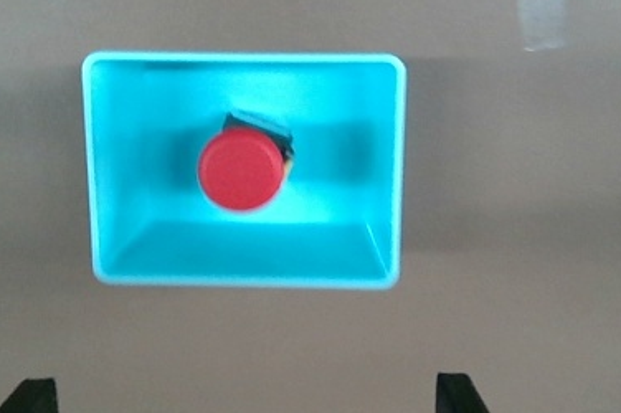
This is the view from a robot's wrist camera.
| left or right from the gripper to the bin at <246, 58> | left |
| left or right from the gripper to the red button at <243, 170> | left |
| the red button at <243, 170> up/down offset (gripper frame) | 1.6 inches up |
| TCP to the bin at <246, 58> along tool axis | 5.4 inches |
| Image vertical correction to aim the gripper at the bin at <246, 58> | up |
